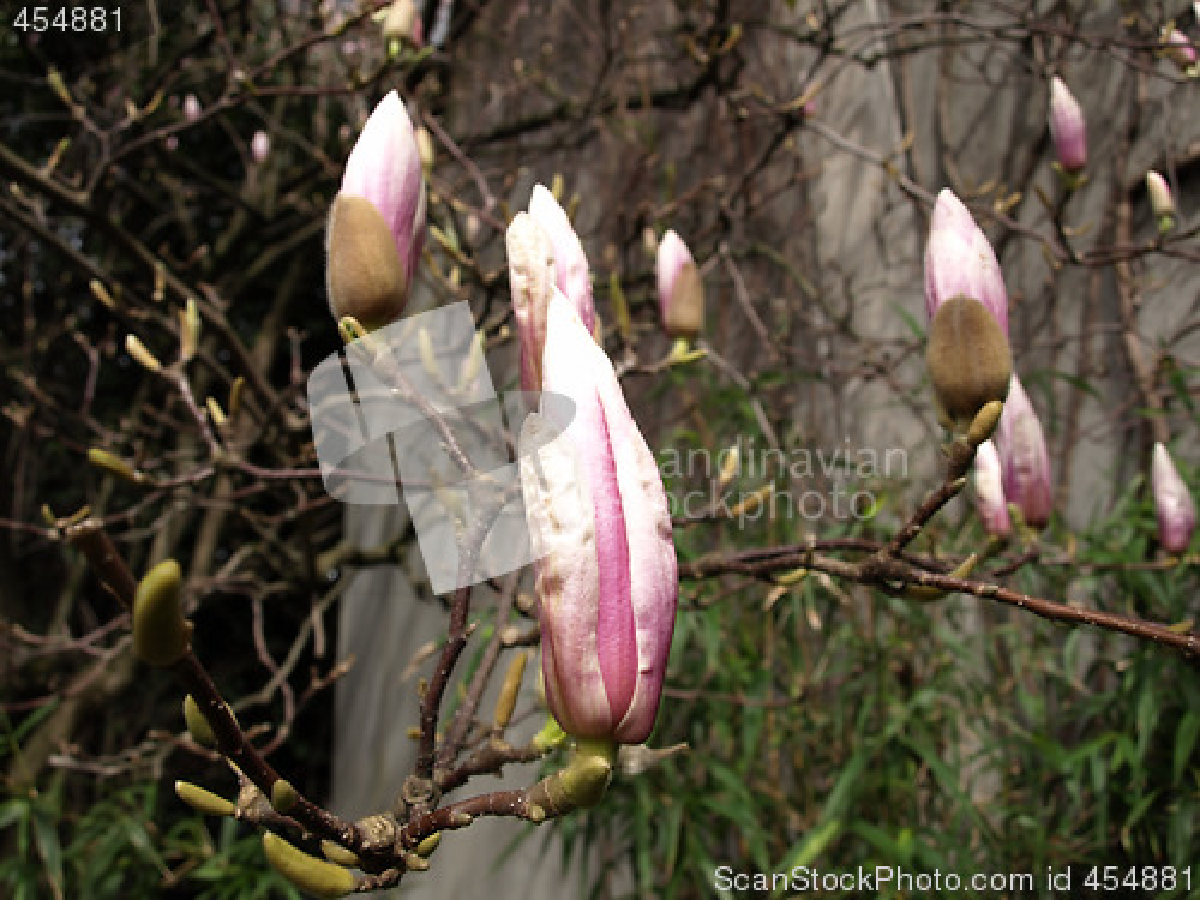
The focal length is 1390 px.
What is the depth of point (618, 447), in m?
0.247
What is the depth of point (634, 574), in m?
0.247
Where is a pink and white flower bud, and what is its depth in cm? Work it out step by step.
Pixel: (598, 541)
Edges: (555, 291), (622, 742)
Size in the image = √((622 − 555)² + (742 − 291)²) = 456 px
True size ≈ 8.1 cm
Depth = focal length × true size ÷ size in the image = 1390 × 8.1 ÷ 456 = 24.7 cm
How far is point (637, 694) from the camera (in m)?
0.250
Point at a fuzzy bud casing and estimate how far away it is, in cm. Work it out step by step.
Pixel: (966, 361)
Edges: (966, 298), (966, 430)
Size in the image = 430 − 298 = 132 px
True size ≈ 3.0 cm
Depth = focal length × true size ÷ size in the image = 1390 × 3.0 ÷ 132 = 31.6 cm
